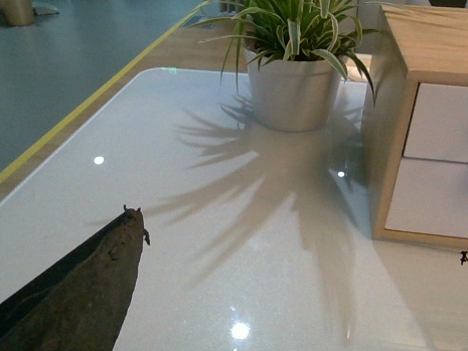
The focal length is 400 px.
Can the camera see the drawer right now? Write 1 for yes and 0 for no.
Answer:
1
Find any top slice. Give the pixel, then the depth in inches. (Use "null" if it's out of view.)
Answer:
null
